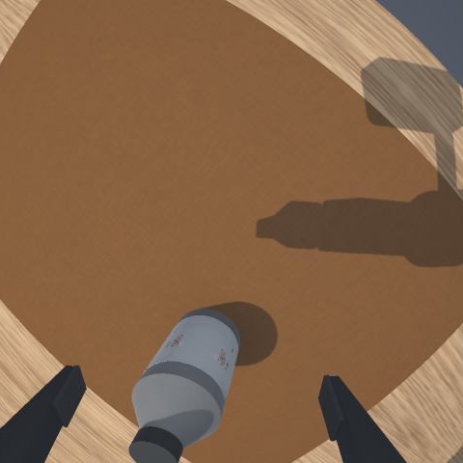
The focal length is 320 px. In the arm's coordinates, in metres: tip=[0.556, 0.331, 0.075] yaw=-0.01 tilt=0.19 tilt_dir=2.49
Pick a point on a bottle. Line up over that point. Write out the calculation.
Bottle: at (184, 387)
Spot straight below the gripper: (246, 260)
Offset right in the image ≈ -0.025 m
Offset up in the image ≈ -0.054 m
Image right, in the arm's axes = (cos(yaw), sin(yaw)) = (cos(-0.01), sin(-0.01)) = (1.000, -0.010)
Image up, in the arm's axes = (-sin(yaw), cos(yaw)) = (0.010, 1.000)
Move = offset right × image right + offset up × image up = -0.025 × (1.000, -0.010) + (-0.054) × (0.010, 1.000) = (-0.026, -0.054) m
Goal = tip + move = (0.556, 0.331) + (-0.026, -0.054) = (0.530, 0.277) m
Length of the move = √((-0.026)² + (-0.054)²) = 0.060 m
Already lined up (within 0.02 m)? 0.060 ≥ 0.02, so no
